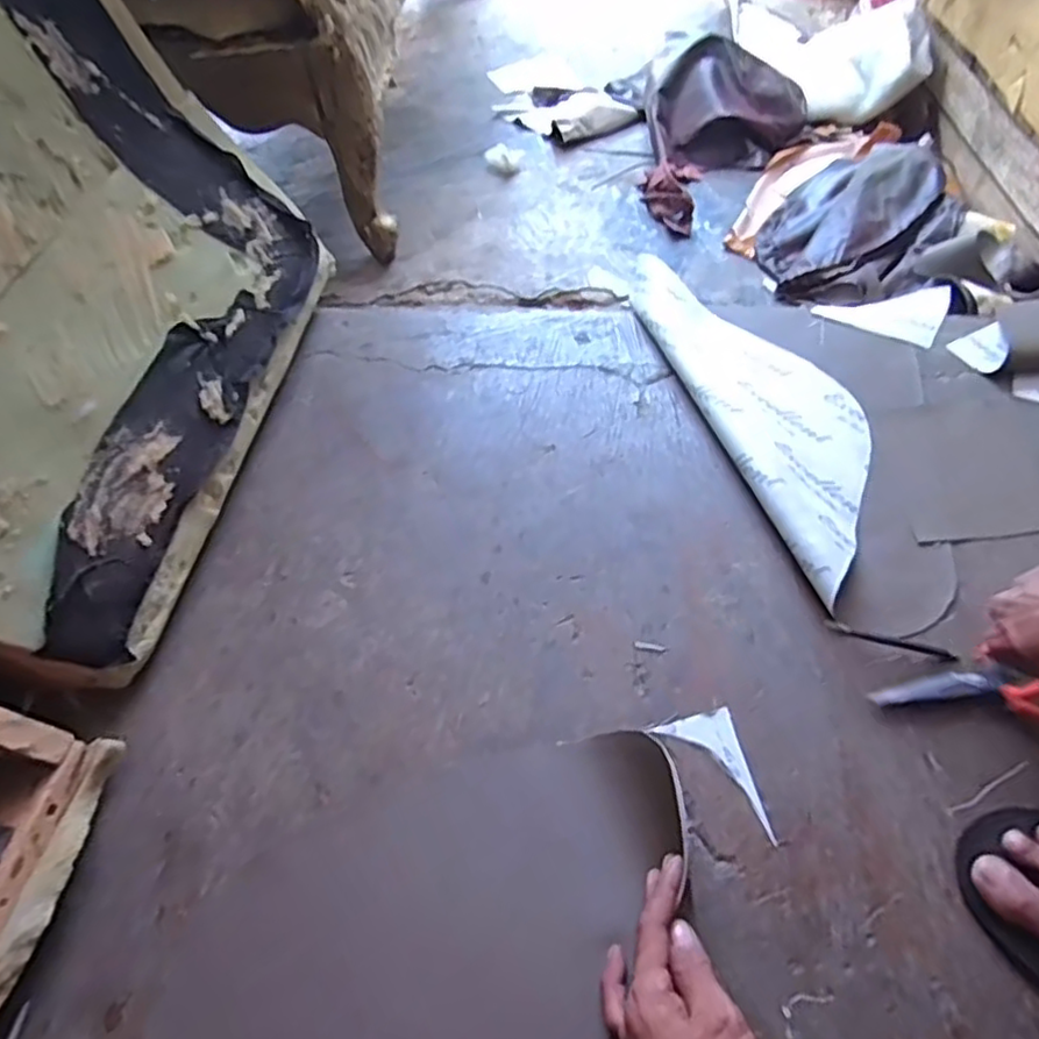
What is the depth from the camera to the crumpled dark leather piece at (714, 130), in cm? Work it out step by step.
Edges: (649, 212), (797, 85)
Physical size parallel to the image plane ≈ 34.9 cm
Apparent size = √((797 − 649)² + (212 − 85)²) = 195 px
Focal length ≈ 750 px
Distance = focal length × physical size ÷ apparent size = 750 × 34.9 ÷ 195 = 134.2 cm
